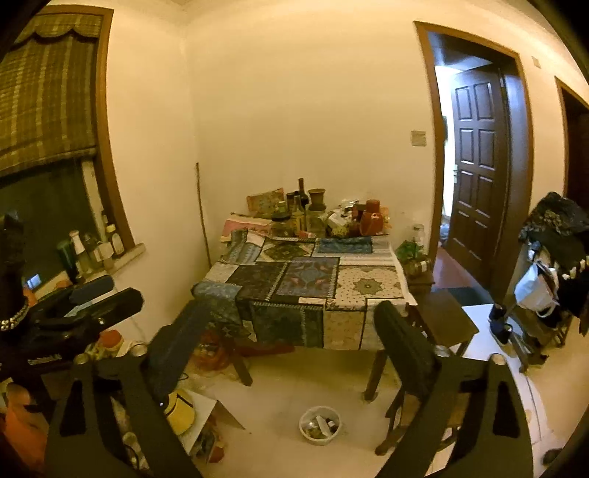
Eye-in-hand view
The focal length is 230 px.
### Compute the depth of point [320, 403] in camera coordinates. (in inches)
37.3 inches.

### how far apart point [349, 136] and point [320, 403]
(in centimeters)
142.9 centimeters.

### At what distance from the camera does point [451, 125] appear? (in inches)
63.1 inches.

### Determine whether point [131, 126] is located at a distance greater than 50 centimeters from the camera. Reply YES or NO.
YES.

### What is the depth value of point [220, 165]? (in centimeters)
133.9 centimeters.

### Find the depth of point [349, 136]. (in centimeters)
110.1 centimeters.

